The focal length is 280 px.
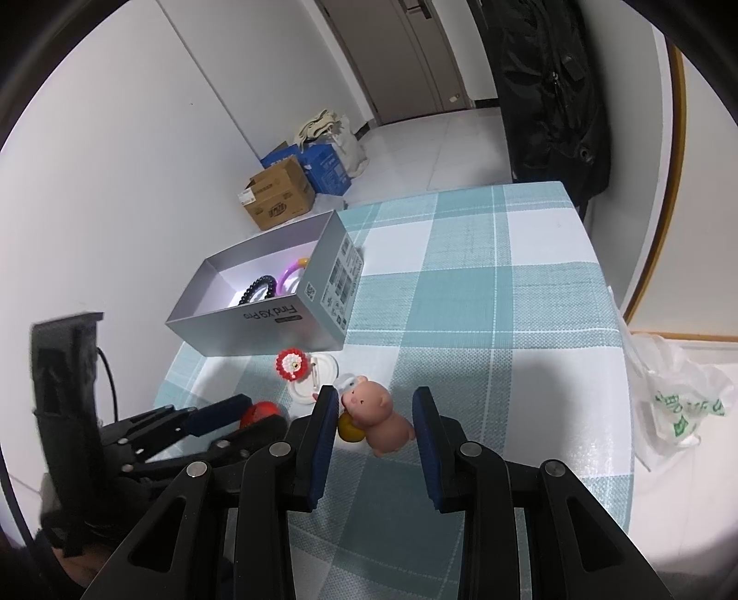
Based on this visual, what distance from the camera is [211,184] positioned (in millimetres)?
964

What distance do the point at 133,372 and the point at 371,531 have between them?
1.051m

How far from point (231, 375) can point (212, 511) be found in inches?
8.14

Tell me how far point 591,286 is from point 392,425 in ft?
0.528

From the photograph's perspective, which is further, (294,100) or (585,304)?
(294,100)

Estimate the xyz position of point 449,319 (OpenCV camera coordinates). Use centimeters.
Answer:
(5.0, -0.1, 18.8)

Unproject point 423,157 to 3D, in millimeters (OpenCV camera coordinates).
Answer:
(261, -890, 1359)

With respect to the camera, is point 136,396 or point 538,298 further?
point 136,396

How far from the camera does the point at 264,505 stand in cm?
5.3

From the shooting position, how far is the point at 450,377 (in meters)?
0.163

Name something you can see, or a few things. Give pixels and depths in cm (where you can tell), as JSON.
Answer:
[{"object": "plastic bag", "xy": [678, 402]}, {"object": "red badge", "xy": [263, 409]}, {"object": "pink pig toy", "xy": [378, 416], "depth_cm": 11.0}]

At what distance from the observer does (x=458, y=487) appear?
0.065m

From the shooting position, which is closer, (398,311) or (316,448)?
(316,448)

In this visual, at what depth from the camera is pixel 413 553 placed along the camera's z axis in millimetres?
107

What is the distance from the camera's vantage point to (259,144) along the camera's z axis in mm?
1165

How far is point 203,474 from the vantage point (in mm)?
60

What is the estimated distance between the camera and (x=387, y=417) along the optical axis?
0.113m

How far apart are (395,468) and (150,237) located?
1.102 meters
